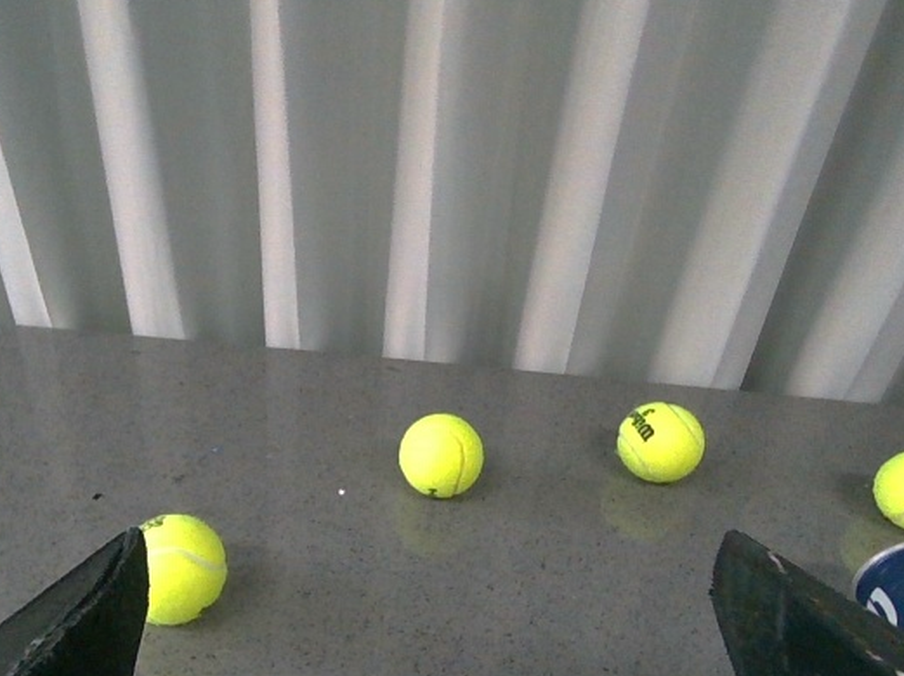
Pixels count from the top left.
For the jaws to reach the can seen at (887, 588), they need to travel 286 millimetres to the right, 207 millimetres down and 206 millimetres forward.
